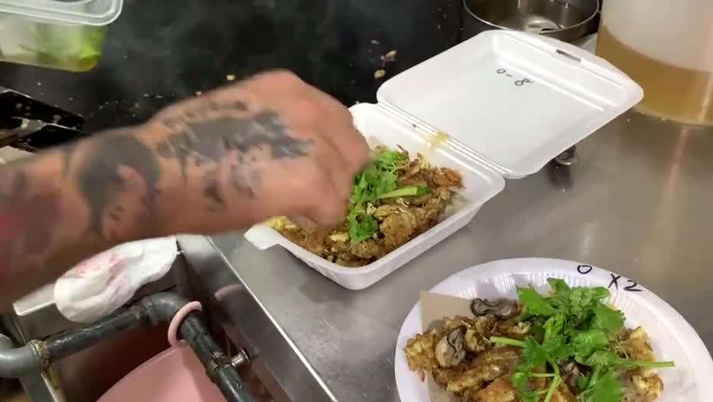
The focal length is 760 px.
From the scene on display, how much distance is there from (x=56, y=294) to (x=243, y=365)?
0.20 meters

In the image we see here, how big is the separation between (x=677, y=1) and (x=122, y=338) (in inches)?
27.4

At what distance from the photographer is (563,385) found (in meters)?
0.55

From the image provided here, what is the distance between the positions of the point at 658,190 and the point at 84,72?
2.39 feet

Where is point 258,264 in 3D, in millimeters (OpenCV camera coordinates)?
(-89, 57, 692)

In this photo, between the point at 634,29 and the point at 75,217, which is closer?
the point at 75,217

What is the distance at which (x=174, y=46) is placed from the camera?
1.10 meters

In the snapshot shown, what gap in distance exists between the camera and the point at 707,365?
555 mm

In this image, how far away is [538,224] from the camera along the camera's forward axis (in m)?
0.73

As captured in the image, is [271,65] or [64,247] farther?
[271,65]

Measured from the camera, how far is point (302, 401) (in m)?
0.64

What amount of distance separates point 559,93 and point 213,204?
47 cm

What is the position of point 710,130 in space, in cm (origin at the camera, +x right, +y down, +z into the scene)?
(40, -8, 85)

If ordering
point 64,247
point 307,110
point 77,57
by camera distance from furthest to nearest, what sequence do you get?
point 77,57
point 307,110
point 64,247

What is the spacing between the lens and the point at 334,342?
2.04ft

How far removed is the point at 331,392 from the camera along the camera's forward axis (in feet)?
1.92

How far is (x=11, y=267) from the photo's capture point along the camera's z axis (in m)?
0.42

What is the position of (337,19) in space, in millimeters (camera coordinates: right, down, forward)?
(-28, -269, 1137)

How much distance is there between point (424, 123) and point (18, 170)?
16.1 inches

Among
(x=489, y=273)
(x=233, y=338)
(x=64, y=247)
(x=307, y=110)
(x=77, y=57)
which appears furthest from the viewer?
(x=77, y=57)

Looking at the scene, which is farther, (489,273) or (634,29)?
(634,29)

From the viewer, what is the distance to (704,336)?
2.02ft

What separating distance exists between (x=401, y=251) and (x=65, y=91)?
57cm
